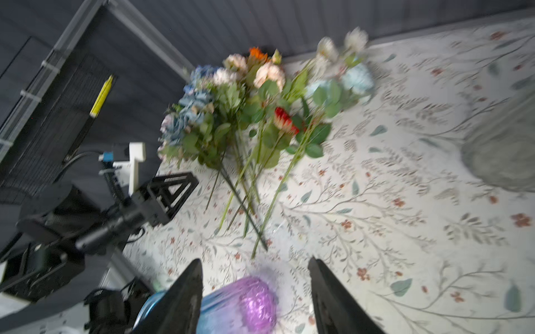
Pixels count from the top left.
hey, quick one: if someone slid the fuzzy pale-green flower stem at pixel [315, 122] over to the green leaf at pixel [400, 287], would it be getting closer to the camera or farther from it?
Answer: closer
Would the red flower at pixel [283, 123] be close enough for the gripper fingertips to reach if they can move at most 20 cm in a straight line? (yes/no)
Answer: no
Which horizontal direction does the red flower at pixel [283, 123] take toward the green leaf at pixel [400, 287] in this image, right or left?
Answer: right
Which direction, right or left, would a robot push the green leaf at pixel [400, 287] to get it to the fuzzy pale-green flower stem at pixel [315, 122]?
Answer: left
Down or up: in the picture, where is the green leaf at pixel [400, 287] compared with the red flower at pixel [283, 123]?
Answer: down
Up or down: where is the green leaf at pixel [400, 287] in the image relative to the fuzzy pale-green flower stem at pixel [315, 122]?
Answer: down
